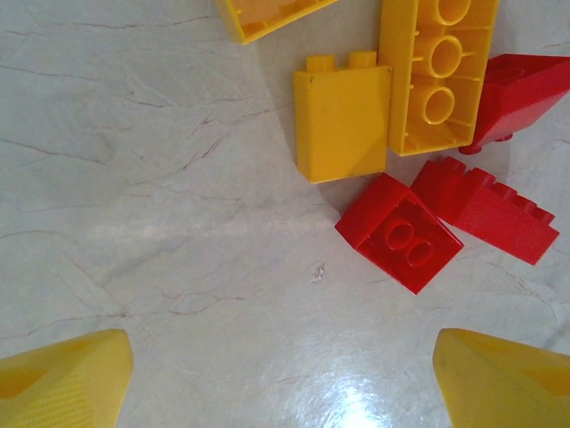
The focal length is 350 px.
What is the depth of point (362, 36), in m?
0.12
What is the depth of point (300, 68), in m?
0.12
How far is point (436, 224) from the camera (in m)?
0.15
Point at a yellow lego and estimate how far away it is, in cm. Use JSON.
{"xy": [341, 104], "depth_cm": 11.9}
